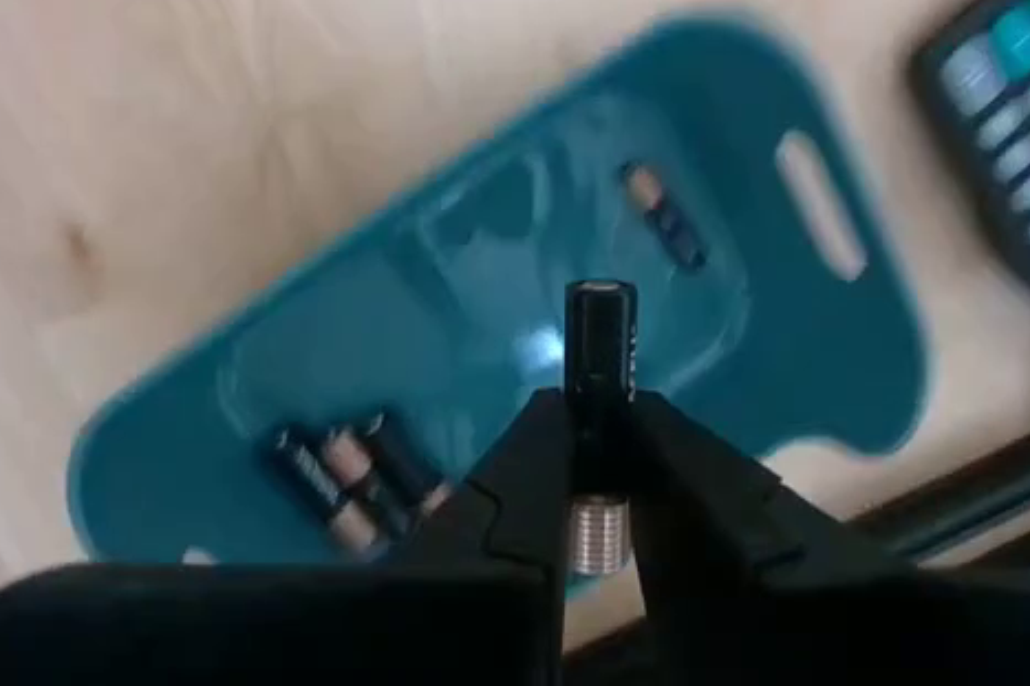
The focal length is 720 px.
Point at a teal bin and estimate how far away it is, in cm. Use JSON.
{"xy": [409, 323], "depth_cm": 24.2}
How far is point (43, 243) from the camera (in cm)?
21.2
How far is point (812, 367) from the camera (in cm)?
22.8
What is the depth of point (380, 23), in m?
0.217
